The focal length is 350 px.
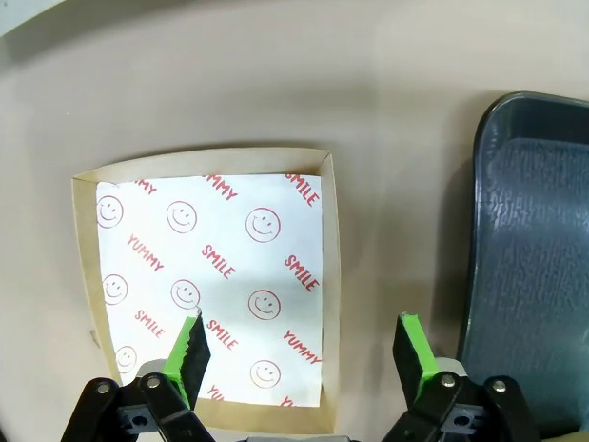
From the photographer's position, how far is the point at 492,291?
15.9cm

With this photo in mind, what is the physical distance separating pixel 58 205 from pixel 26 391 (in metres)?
0.21

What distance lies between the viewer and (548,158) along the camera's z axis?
0.473 ft

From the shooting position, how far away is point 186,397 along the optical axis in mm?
95

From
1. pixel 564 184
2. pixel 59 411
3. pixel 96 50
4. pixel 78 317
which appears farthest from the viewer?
pixel 59 411

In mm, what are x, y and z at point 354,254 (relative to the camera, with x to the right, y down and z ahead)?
(29, 17, 167)

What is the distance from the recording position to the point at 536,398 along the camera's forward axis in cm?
16.5

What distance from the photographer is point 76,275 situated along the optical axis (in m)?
0.19

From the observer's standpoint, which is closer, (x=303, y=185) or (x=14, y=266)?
(x=303, y=185)

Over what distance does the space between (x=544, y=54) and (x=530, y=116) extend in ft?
0.15

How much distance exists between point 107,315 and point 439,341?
0.20 m

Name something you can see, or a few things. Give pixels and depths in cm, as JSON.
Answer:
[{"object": "empty paper-lined carton", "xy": [217, 278], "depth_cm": 17.2}]

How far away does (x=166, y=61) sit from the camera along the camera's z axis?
0.16 metres

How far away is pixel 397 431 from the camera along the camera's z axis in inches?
2.69

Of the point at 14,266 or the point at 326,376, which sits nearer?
the point at 326,376

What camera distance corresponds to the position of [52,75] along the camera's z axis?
17.2 cm

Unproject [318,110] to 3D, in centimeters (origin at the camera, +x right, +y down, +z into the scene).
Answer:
(1.1, -5.2, 15.7)

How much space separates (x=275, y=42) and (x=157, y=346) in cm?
17.9
